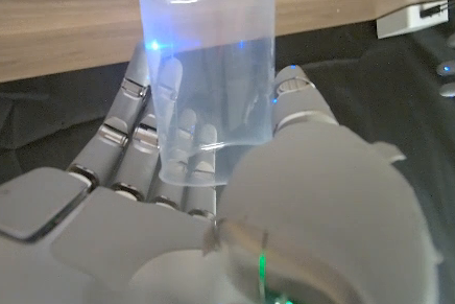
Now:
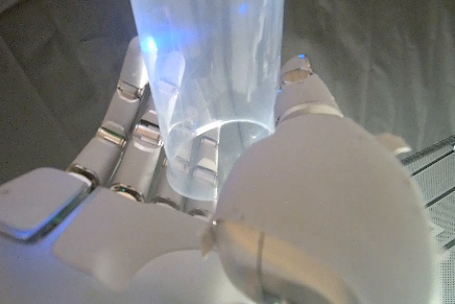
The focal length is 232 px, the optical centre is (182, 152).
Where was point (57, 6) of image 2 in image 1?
[80, 142]
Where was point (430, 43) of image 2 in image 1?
[442, 191]
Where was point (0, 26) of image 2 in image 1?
[21, 156]
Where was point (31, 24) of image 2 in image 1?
[52, 155]
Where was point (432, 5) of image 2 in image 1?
[435, 157]
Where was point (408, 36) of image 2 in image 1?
[418, 183]
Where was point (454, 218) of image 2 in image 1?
out of view
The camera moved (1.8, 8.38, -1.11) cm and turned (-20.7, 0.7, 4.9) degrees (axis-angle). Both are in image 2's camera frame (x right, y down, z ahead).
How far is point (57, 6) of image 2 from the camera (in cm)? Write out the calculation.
Match in image 1: (80, 142)
Lens distortion: small, but non-square pixels can throw off triangulation
Depth ≈ 40.1 cm
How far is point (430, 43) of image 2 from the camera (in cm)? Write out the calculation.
Match in image 1: (442, 191)
Lens distortion: small, but non-square pixels can throw off triangulation
Depth ≈ 64.5 cm
